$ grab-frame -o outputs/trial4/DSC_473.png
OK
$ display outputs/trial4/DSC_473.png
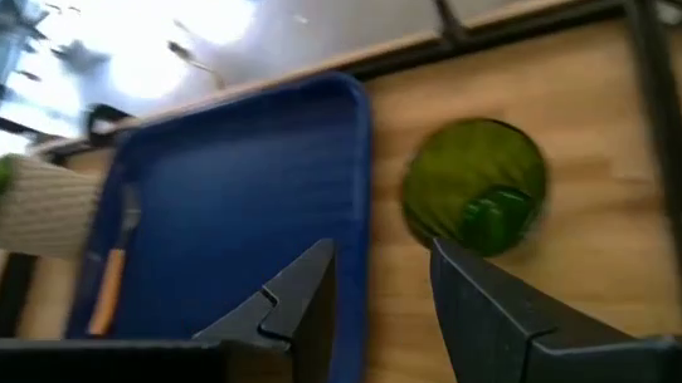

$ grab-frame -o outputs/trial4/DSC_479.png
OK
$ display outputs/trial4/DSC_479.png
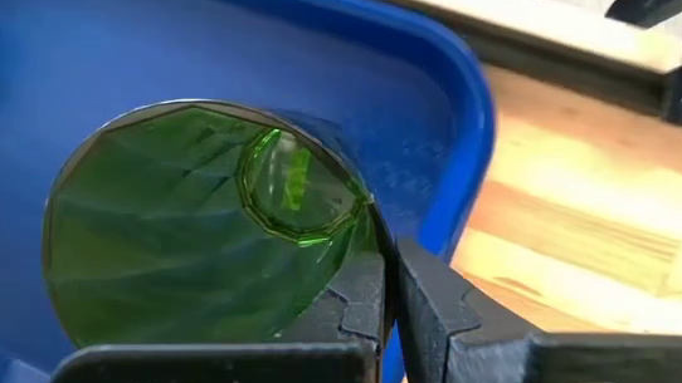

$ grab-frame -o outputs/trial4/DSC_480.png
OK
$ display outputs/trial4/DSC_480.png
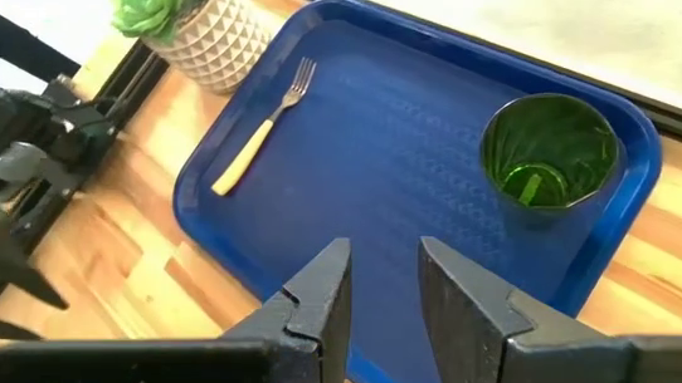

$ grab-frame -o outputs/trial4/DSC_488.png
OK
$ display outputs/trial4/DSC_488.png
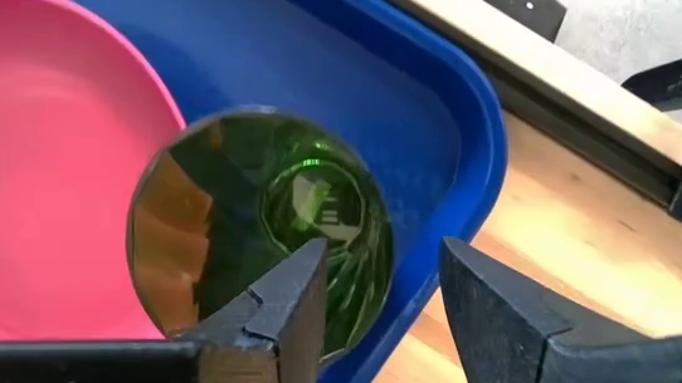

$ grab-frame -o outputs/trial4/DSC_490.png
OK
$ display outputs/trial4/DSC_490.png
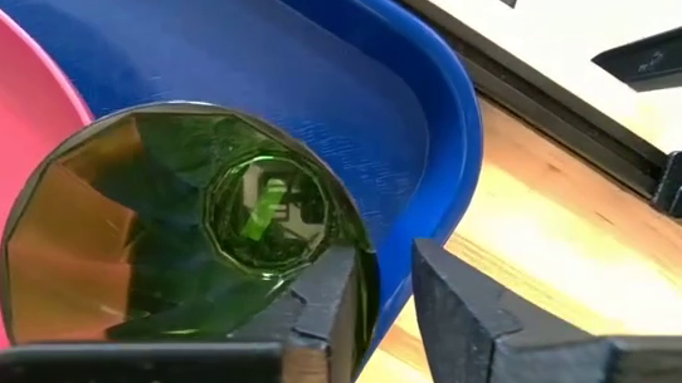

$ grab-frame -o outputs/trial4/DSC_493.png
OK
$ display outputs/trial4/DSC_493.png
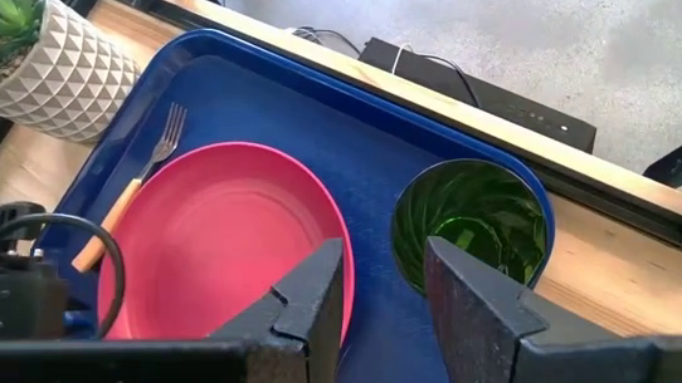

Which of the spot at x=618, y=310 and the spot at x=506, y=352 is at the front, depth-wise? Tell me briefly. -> The spot at x=506, y=352.
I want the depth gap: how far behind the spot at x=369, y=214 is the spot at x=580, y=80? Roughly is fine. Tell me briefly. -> The spot at x=580, y=80 is 80 centimetres farther back.
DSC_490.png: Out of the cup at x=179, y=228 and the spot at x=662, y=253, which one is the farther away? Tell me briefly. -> The spot at x=662, y=253 is the farther one.
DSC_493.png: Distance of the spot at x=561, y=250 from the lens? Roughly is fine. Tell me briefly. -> Roughly 33 centimetres.
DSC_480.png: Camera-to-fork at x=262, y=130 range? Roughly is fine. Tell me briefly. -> 51 centimetres, roughly.
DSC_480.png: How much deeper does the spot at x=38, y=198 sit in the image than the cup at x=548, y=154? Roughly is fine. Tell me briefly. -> Around 27 centimetres, I think.
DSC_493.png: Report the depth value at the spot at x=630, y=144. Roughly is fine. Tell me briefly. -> The camera is 109 centimetres from the spot at x=630, y=144.
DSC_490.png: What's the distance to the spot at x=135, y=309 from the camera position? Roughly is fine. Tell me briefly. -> Around 12 centimetres.
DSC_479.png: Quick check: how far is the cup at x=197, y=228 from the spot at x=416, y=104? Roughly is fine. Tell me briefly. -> They're about 16 centimetres apart.
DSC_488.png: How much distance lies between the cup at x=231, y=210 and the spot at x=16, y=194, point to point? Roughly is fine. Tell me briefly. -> Roughly 20 centimetres.
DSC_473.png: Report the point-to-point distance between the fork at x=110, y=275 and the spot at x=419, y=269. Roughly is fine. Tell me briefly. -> The distance is about 43 centimetres.
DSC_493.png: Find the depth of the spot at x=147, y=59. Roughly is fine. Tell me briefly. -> 50 centimetres.
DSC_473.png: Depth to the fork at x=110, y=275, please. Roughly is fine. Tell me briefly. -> Looks like 56 centimetres.
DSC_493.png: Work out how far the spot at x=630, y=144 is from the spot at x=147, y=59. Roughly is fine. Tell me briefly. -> About 118 centimetres.
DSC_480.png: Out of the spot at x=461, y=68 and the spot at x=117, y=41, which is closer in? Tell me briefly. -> the spot at x=461, y=68
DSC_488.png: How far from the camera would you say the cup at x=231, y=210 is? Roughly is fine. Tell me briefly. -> About 15 centimetres from the camera.
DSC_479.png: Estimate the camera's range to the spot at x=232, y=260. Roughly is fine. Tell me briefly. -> Approximately 14 centimetres.
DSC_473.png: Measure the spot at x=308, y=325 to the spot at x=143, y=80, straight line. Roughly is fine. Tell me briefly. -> About 269 centimetres.
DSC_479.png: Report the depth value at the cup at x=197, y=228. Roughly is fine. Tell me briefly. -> I'd estimate 14 centimetres.
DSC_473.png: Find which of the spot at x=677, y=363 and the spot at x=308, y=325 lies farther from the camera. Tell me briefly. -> The spot at x=308, y=325.
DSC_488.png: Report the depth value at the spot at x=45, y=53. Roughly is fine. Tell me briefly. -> Estimated at 24 centimetres.
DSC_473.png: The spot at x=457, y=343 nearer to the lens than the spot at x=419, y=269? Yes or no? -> yes
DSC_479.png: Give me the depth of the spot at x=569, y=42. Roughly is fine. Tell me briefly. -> The spot at x=569, y=42 sits about 22 centimetres away.
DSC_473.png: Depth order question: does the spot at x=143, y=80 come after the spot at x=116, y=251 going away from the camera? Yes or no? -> yes
